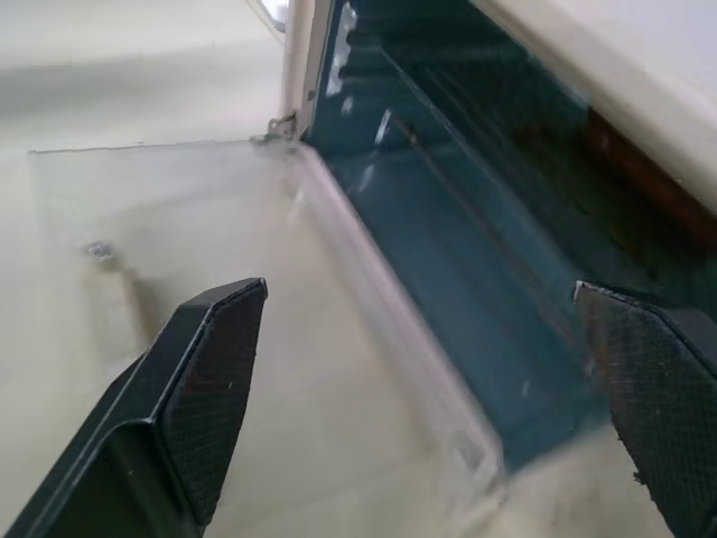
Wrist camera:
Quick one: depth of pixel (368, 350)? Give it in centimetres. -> 25 cm
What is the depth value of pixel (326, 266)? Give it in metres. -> 0.29 m
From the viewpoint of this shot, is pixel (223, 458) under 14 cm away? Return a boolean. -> True
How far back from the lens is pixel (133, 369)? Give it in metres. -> 0.07 m
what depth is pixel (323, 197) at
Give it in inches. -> 12 in
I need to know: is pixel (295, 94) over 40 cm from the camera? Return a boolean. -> False
